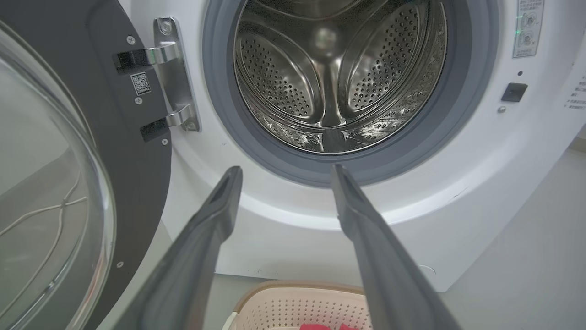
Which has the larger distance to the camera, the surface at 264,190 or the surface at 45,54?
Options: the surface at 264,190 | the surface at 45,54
the surface at 264,190
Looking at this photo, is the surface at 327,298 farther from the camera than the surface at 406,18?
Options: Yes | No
No
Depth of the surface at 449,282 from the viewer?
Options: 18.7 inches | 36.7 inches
18.7 inches
